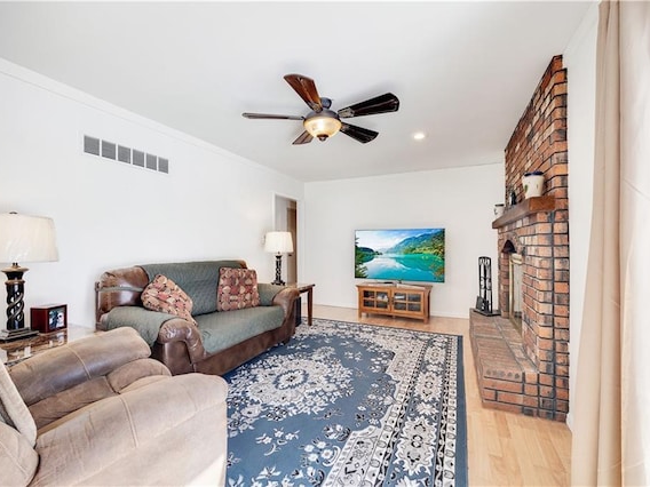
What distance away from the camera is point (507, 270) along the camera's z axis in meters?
3.35

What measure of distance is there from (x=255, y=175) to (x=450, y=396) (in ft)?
11.6

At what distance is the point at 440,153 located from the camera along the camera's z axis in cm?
379

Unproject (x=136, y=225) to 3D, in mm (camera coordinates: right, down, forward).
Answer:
(-1750, -165, 2800)

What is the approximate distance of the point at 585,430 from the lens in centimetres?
106

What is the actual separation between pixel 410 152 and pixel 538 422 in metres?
3.00

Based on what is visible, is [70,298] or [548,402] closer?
[548,402]

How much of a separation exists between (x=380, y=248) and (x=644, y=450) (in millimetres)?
3929

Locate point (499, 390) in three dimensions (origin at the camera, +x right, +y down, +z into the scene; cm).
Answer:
(121, 101, 201)

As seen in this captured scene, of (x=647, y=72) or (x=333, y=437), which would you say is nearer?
(x=647, y=72)

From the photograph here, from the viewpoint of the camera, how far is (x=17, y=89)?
2.04 m

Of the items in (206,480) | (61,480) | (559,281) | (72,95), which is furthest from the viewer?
(72,95)

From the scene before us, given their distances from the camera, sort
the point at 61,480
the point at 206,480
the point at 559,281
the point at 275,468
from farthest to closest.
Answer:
the point at 559,281, the point at 275,468, the point at 206,480, the point at 61,480

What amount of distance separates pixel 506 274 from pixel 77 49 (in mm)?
4230

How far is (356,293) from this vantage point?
517 cm

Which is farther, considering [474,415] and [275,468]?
[474,415]

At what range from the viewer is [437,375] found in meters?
2.51

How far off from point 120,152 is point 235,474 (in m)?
2.67

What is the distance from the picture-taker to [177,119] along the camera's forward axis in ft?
9.35

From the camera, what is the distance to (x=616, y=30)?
99 centimetres

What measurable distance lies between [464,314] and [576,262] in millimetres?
2942

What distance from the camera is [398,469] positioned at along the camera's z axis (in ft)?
4.90

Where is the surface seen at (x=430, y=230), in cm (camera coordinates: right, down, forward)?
(160, -20, 441)
